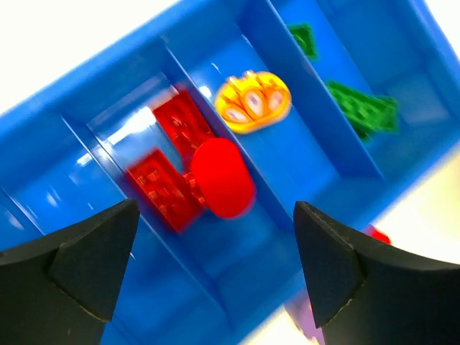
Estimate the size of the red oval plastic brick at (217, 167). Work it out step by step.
Physical size ≈ 6.2 cm
Opposite edges: (205, 141), (240, 215)
Size in pixels = √((240 − 205)² + (215 − 141)²) = 82 px
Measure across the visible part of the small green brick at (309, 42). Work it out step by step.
Physical size ≈ 3.2 cm
Opposite edges: (297, 24), (317, 55)
Size in pixels = √((317 − 297)² + (55 − 24)²) = 37 px
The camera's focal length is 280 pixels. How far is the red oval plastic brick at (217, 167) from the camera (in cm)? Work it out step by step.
Depth = focal length × physical size ÷ size in pixels = 280 × 6.2 ÷ 82 = 21.2 cm
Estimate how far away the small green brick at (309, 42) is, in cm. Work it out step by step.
Depth = focal length × physical size ÷ size in pixels = 280 × 3.2 ÷ 37 = 24.2 cm
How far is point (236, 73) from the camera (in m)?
0.256
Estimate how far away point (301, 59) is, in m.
0.215
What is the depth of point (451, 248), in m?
0.319
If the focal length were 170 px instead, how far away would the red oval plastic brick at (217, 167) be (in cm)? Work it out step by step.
Depth = focal length × physical size ÷ size in pixels = 170 × 6.2 ÷ 82 = 12.9 cm
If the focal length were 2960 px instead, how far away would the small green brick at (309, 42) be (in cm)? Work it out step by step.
Depth = focal length × physical size ÷ size in pixels = 2960 × 3.2 ÷ 37 = 256.0 cm
